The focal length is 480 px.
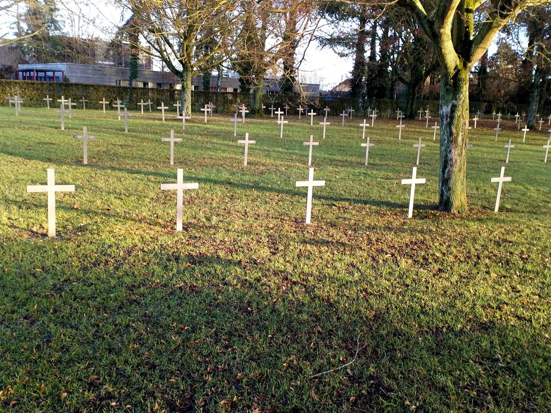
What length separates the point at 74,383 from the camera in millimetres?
3431

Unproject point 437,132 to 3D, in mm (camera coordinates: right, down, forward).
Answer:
(10708, -4912, 31373)

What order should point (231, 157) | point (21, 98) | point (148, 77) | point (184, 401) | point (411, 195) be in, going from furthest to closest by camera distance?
point (148, 77), point (21, 98), point (231, 157), point (411, 195), point (184, 401)

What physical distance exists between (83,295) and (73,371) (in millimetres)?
1361

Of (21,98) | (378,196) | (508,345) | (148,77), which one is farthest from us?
(148,77)

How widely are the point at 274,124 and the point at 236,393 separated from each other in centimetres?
2743

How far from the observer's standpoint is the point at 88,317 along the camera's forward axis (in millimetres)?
4371

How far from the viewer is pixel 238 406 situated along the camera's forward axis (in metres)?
3.30

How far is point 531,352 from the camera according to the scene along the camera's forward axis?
164 inches

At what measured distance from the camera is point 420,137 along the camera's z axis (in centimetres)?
2721

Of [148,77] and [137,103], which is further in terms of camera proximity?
[148,77]

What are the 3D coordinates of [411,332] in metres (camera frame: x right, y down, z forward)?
(1.26, 1.17, 4.41)

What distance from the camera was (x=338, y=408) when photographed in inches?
131

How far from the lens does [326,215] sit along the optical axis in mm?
8730

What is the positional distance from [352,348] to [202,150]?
13494 mm

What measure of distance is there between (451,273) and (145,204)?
17.5 feet

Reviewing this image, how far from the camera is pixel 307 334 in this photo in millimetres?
4284

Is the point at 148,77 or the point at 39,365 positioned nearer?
the point at 39,365

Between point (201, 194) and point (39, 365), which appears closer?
point (39, 365)

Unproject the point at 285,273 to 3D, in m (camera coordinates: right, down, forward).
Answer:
(0.11, 0.81, 5.71)

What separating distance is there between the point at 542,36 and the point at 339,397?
33486mm

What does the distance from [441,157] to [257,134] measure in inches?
596

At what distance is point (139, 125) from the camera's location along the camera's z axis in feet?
79.1
